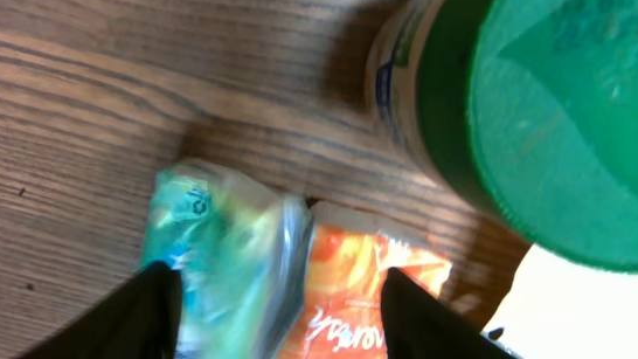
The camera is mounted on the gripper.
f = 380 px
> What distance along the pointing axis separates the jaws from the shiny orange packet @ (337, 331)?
Approx. 0.015 m.
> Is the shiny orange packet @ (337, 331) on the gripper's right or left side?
My answer: right.
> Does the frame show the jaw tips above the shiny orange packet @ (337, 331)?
Yes.
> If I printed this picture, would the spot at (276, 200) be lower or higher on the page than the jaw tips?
The spot at (276, 200) is higher in the picture.
